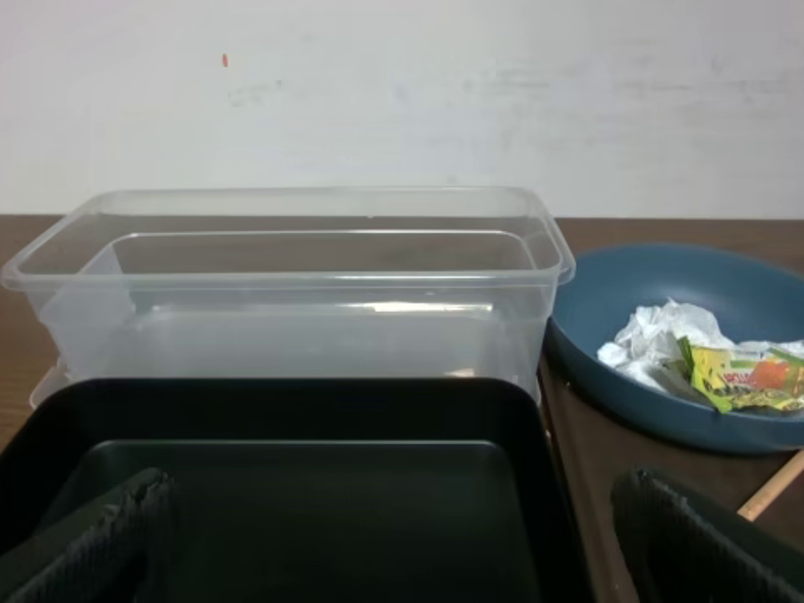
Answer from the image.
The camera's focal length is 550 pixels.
1. So is the dark blue bowl at pixel (769, 307) left of the fingers, or right of them? Reply in plain English.
With respect to the fingers, the dark blue bowl at pixel (769, 307) is located on the right.
2. Question for the scene: gripper goes 160 mm ahead in its facing direction — is the dark blue bowl at pixel (769, 307) still beyond it? (yes/no)
yes
3. left/right distance from the fingertips to the black tray at pixel (372, 488)
Reply in plain English.
The left/right displacement of the black tray at pixel (372, 488) relative to the tool tip is 10 mm to the left.
